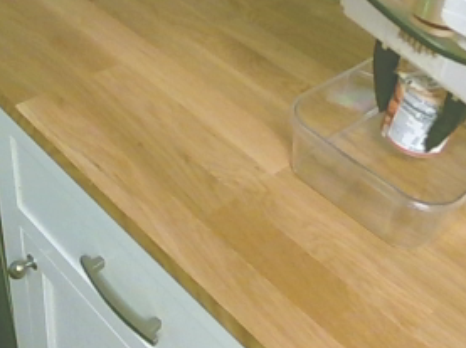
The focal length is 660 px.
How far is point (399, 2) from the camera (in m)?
0.565
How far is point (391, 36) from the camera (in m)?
0.590
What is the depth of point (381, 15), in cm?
58.9
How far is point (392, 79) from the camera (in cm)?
63.8
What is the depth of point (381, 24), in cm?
59.4
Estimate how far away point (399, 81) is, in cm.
65.0
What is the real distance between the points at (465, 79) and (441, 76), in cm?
2.4
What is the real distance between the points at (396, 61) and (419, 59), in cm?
4.5
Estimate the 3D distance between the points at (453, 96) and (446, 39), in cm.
5.9
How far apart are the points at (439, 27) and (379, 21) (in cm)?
7.8
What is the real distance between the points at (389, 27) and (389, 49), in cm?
3.2
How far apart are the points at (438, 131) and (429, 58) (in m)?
0.085
